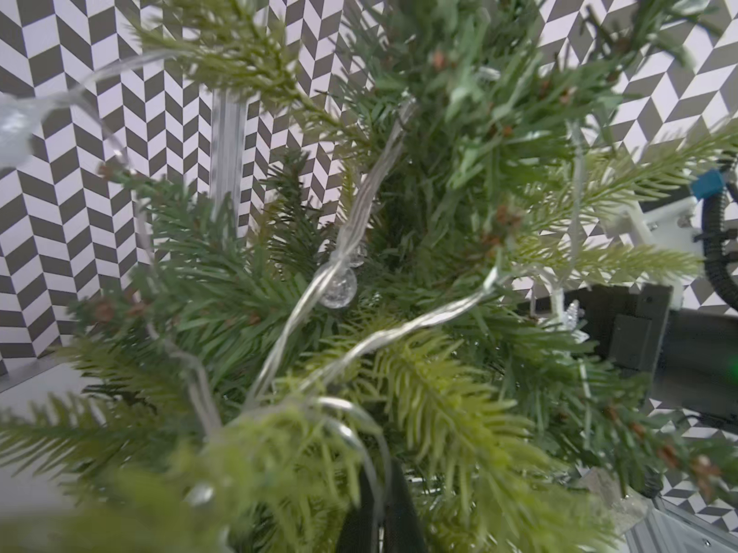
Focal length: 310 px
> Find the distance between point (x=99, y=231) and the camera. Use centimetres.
Somewhere near 35.4 centimetres.
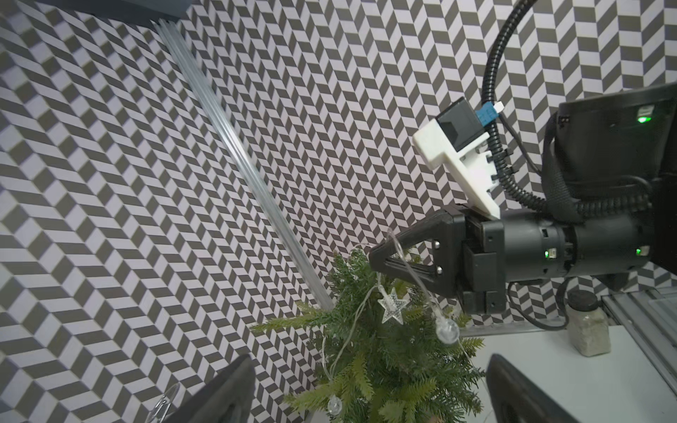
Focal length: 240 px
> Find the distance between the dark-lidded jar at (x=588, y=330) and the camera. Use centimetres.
Somewhere near 40.0 centimetres.
